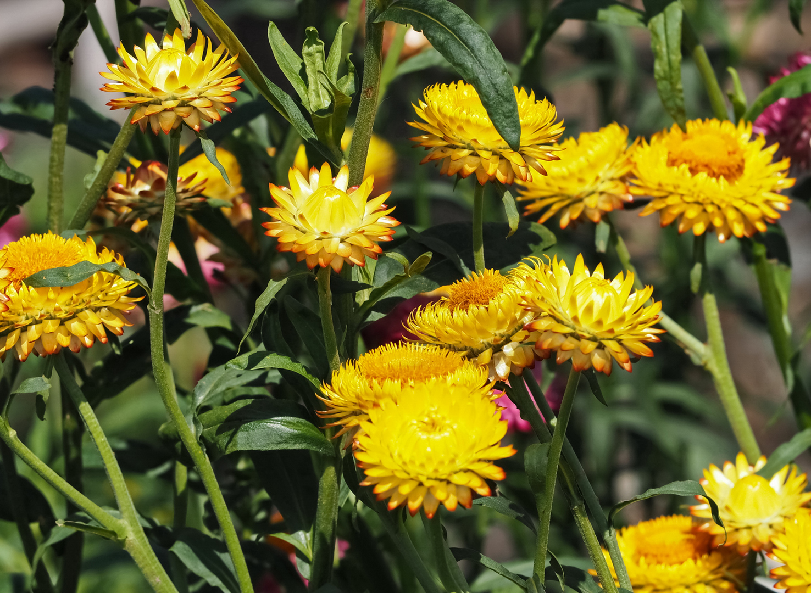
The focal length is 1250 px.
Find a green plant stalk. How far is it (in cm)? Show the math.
Pixel: (552, 471)
Endpoints: (536, 574), (572, 366)
Apparent size = √((572 - 536)² + (574 - 366)²) = 211 px
True size ≈ 6.4 cm
Depth = focal length × true size / apparent size = 1250 × 6.4 / 211 = 37.9 cm
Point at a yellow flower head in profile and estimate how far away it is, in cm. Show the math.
Pixel: (392, 378)
Endpoints: (322, 398), (484, 368)
Apparent size = √((484 - 322)² + (398 - 368)²) = 165 px
True size ≈ 5.0 cm
Depth = focal length × true size / apparent size = 1250 × 5.0 / 165 = 37.9 cm
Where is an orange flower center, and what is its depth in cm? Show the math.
Pixel: (709, 156)
Endpoints: (669, 149), (745, 163)
Apparent size = √((745 - 669)² + (163 - 149)²) = 77 px
True size ≈ 3.1 cm
Depth = focal length × true size / apparent size = 1250 × 3.1 / 77 = 50.3 cm
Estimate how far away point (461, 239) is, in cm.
48.1
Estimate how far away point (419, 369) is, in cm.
37.7
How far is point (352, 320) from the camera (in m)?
0.431
